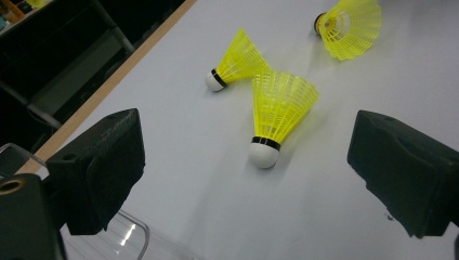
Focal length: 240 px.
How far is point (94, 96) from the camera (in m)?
0.466
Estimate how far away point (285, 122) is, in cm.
20.6
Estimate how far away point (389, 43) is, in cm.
25.7
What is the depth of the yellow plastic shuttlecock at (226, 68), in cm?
29.8
